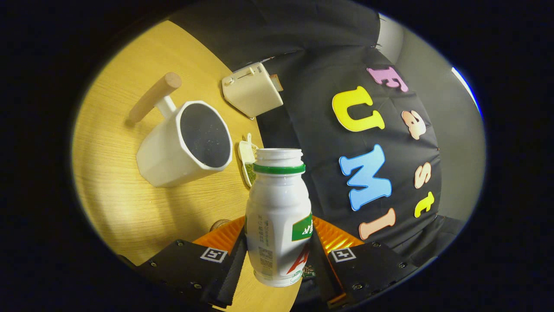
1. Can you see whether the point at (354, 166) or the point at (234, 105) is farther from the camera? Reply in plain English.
It's the point at (354, 166).
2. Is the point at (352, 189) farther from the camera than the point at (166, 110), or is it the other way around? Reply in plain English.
I think the point at (352, 189).
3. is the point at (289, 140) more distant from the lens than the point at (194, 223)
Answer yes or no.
yes
